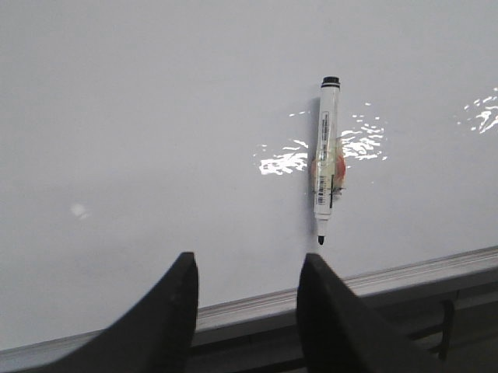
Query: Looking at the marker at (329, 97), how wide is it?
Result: 1.5 cm
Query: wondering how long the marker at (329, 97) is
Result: 13.6 cm
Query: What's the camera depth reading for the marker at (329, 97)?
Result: 30.7 cm
